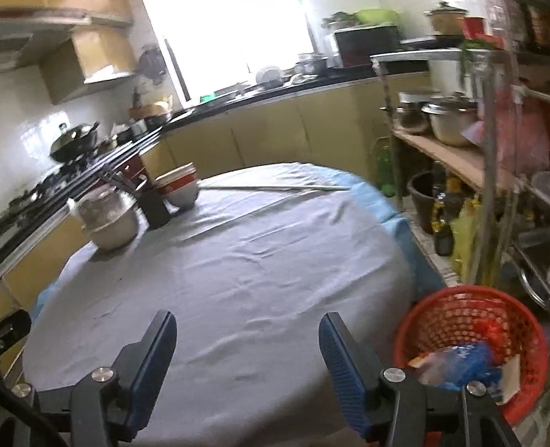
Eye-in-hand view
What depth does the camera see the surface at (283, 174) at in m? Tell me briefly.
0.852 meters from the camera.

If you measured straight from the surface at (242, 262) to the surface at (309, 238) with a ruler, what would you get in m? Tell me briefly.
Around 0.129 meters.

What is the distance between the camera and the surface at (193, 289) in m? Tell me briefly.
Around 0.496 meters.

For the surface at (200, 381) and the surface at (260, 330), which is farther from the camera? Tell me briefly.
That's the surface at (260, 330).

